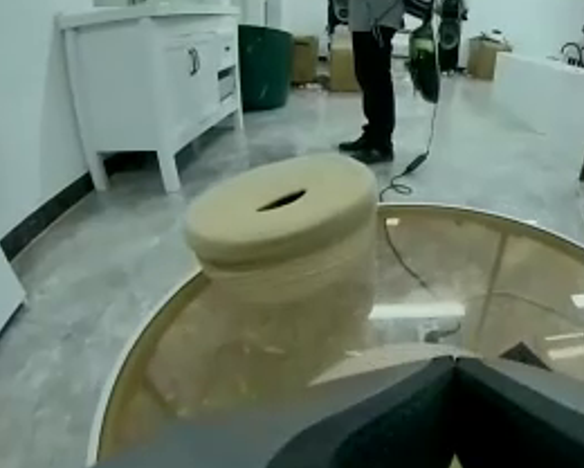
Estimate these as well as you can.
Which of these is closer to the viewer: pixel column 156, row 25 or pixel column 331, row 145? Answer: pixel column 156, row 25
Which of these is closer to the viewer: pixel column 549, row 34 or pixel column 452, row 246? Answer: pixel column 452, row 246
Which of these is closer to the viewer: pixel column 171, row 43 or pixel column 369, row 250? Answer: pixel column 369, row 250
So how far away from us is pixel column 219, row 97 in this picture in m? Answer: 2.03
dist pixel column 452, row 246 to pixel column 171, row 43 in m? Answer: 1.52
